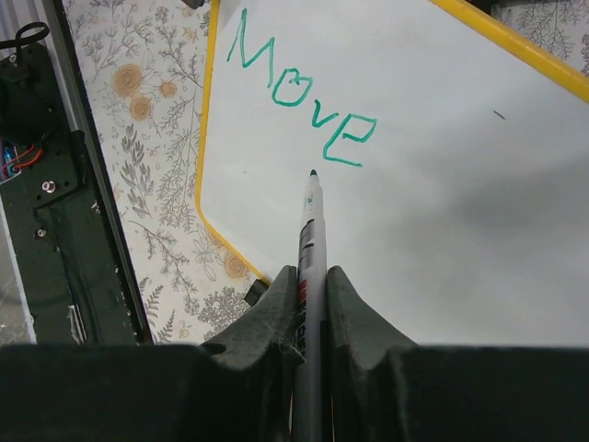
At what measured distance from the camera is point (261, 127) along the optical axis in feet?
0.872

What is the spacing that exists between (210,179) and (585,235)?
270 millimetres

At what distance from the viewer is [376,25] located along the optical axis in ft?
0.580

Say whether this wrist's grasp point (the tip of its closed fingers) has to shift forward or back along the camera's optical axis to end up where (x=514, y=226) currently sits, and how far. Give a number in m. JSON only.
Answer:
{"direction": "forward", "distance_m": 0.035}

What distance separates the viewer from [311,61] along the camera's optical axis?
0.692 ft

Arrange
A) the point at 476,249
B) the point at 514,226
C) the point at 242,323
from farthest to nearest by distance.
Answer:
the point at 476,249 → the point at 514,226 → the point at 242,323

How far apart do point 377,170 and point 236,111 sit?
4.33 inches

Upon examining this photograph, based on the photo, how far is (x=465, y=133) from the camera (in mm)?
176

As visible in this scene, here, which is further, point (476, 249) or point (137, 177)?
point (137, 177)

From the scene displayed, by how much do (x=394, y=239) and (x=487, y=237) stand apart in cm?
5.9

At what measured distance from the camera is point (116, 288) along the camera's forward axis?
1.458 feet

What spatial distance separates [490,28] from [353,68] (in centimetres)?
6.7

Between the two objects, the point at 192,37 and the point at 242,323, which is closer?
the point at 242,323

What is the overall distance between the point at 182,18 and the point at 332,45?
0.337 meters

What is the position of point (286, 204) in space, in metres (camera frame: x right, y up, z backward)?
(-0.005, 0.012, -0.293)

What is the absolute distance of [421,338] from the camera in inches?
10.64

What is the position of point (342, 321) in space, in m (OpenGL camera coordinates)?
(0.011, -0.023, -0.090)

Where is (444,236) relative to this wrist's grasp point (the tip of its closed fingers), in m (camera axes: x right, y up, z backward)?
(0.076, 0.012, -0.066)

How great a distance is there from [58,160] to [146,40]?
0.570 feet

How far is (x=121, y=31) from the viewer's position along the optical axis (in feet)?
1.588

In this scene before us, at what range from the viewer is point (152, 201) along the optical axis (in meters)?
0.446

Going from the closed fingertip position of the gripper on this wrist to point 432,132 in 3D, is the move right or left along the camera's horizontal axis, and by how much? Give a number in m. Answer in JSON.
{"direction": "right", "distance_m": 0.059}

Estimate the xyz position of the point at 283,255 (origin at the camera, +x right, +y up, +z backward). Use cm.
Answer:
(-0.8, -2.8, -32.8)

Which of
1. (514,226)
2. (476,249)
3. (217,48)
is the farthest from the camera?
(217,48)

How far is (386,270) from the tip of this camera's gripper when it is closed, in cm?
12.5

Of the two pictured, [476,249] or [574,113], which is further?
[476,249]

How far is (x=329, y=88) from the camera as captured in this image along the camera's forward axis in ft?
0.698
